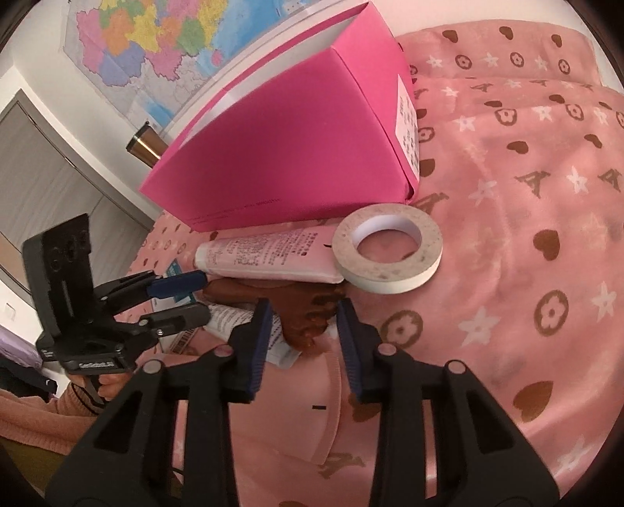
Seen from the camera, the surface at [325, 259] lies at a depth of 134 millimeters.
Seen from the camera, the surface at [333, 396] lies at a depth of 100 millimeters.
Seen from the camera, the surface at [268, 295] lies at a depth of 147 millimeters.
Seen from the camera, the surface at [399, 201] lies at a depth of 135 millimeters.
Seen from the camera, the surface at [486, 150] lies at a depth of 117 millimeters.
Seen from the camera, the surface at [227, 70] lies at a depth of 346 millimeters.
